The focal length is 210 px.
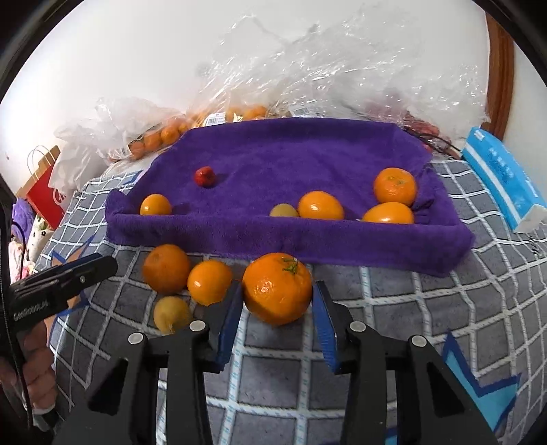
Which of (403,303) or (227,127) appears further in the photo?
(227,127)

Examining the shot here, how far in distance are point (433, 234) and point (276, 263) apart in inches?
4.47

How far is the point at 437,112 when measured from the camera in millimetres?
259

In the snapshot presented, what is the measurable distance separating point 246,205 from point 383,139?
20.7cm

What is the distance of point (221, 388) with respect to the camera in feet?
0.331

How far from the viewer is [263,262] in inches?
4.48

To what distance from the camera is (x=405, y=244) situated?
0.425 feet

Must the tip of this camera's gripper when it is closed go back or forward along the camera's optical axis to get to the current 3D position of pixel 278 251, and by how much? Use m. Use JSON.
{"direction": "forward", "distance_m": 0.024}

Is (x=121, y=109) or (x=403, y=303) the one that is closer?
(x=403, y=303)

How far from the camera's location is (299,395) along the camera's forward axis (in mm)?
96

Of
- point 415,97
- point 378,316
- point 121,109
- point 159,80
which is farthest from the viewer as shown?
point 159,80

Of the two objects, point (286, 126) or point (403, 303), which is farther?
point (286, 126)

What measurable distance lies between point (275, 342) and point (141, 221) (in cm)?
15.3

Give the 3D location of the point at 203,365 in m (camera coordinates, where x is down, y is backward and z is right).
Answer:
(0.049, -0.063, -0.028)

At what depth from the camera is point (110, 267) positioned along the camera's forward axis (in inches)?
5.39

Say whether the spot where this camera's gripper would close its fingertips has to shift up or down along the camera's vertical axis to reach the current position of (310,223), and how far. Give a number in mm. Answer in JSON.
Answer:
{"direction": "up", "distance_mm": 43}

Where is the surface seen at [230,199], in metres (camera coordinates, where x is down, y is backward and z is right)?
(-0.035, -0.215, -0.050)

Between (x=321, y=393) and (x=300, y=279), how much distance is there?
7.2 cm

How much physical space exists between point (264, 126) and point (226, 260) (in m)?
0.213

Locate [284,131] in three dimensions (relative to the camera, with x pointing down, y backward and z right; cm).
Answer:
(-14.6, -27.9, 0.9)

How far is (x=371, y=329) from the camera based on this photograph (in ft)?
0.238

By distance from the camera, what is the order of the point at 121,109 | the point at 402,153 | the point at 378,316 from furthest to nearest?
the point at 121,109 → the point at 402,153 → the point at 378,316

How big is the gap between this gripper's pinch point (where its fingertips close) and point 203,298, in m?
0.051

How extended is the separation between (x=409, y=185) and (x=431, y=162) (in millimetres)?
137

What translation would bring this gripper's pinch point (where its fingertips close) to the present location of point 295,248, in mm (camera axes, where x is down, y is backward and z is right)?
(-26, -19, 12)

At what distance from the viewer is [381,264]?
0.143 m

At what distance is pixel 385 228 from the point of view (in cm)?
12.9
